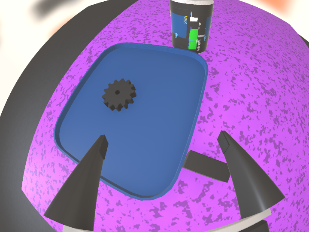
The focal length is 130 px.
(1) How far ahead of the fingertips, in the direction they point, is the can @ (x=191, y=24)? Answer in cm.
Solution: 13.6 cm
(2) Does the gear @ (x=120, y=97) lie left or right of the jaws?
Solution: Left
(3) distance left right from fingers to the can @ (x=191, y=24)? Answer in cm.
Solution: Right: 5.2 cm
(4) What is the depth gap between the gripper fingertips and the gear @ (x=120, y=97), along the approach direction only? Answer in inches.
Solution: 3.3 in
